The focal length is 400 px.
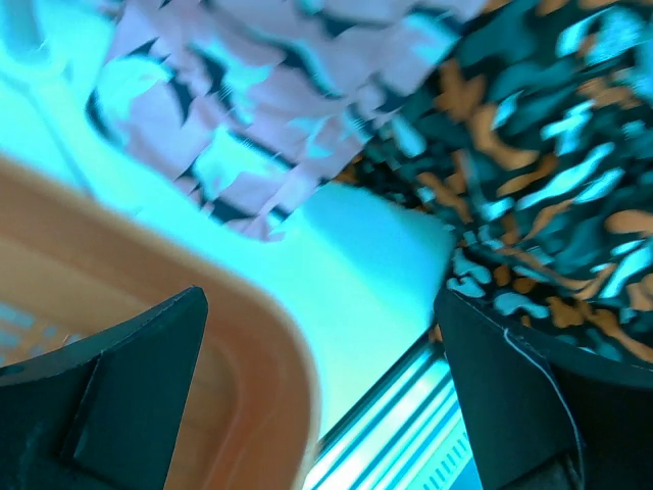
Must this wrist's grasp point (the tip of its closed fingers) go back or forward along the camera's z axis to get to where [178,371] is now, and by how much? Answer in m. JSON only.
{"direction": "back", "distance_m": 0.027}

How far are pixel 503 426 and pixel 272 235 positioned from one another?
0.357m

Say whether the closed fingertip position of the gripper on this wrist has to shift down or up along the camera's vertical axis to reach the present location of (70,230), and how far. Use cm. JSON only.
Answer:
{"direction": "up", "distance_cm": 3.1}

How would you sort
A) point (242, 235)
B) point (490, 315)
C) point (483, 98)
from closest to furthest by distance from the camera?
1. point (490, 315)
2. point (483, 98)
3. point (242, 235)

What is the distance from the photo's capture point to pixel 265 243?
0.428 metres

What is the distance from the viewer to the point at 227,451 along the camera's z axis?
330 mm

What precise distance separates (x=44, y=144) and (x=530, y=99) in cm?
40.7

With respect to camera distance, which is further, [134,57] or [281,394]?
[134,57]

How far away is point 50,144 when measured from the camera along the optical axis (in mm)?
365

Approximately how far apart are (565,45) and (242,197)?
0.280 metres

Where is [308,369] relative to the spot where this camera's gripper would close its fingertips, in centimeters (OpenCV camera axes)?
(-1.0, 5.3, 8.9)

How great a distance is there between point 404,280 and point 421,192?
0.452 ft

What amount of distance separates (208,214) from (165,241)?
0.594 ft

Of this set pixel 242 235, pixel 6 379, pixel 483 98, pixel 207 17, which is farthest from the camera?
pixel 242 235

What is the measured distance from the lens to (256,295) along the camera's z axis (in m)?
0.243

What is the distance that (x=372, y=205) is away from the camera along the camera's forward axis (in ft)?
1.640

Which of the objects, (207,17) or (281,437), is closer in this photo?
(281,437)

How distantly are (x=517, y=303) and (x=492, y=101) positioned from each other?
268 millimetres

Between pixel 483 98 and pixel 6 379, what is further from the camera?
pixel 483 98

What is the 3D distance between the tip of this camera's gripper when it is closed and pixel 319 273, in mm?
296

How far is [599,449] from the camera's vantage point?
0.211 feet

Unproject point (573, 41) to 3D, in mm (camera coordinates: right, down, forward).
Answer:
(143, -121, 229)

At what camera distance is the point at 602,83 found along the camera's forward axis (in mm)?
238

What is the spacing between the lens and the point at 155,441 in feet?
0.348

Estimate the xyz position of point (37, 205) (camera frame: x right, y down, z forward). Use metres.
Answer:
(-0.175, -0.026, 0.237)

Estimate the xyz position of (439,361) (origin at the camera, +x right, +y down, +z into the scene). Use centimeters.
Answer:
(13.3, 13.6, 47.6)

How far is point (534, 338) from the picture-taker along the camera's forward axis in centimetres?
9.7
